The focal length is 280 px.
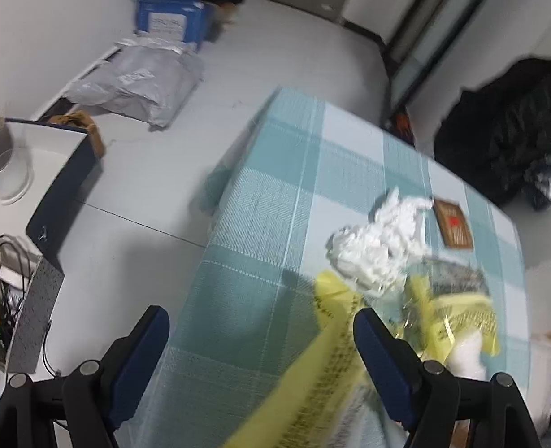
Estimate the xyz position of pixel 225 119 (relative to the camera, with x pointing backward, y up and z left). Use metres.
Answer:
(-0.827, 0.335, 0.154)

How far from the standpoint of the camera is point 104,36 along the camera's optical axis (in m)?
0.67

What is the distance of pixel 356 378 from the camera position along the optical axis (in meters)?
0.11

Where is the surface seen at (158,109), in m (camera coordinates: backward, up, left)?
(-0.653, 0.314, 0.308)

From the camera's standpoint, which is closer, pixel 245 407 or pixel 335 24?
pixel 245 407

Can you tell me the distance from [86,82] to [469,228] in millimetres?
921

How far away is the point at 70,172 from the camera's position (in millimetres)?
407

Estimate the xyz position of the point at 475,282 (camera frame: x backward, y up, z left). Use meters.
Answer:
(-0.191, -0.047, -0.176)

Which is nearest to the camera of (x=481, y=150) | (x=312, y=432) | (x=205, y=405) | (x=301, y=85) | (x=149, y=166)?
(x=312, y=432)

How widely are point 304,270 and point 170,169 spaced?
0.60 metres

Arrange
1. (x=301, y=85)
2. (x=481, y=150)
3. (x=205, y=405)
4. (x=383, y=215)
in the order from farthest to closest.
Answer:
(x=301, y=85) → (x=481, y=150) → (x=383, y=215) → (x=205, y=405)

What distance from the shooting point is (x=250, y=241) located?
18.5 cm

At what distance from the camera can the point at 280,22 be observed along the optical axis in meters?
1.43

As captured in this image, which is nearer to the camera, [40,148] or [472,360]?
[472,360]

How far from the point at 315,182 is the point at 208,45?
118.7 cm

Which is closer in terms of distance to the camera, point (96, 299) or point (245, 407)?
point (245, 407)

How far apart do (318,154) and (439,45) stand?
0.85 m

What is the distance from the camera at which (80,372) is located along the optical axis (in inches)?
2.26

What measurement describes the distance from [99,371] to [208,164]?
0.70 meters

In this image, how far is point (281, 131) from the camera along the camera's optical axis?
245 millimetres

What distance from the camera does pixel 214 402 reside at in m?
0.13

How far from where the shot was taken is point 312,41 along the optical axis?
1.38 metres

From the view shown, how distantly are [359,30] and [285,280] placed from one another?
2391 mm
